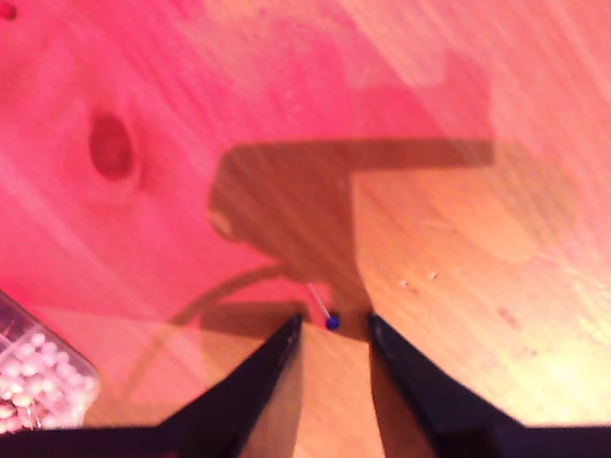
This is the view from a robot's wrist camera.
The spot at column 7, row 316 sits 129 mm from the camera.
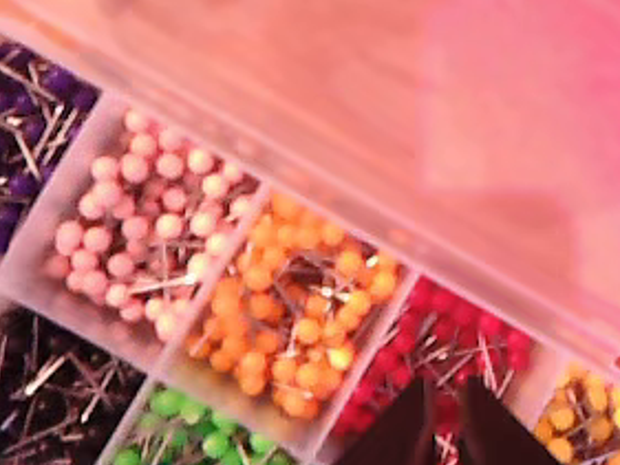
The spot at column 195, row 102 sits 150 mm from the camera.
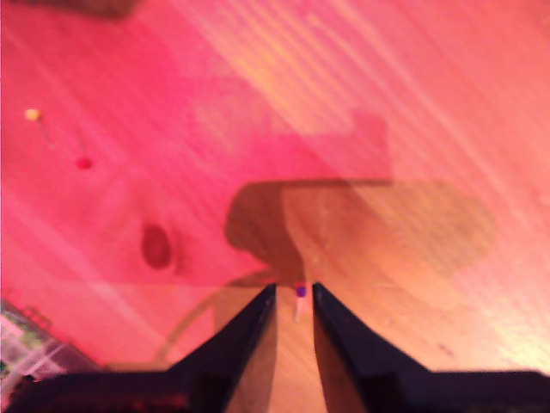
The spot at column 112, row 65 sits 131 mm from the camera.
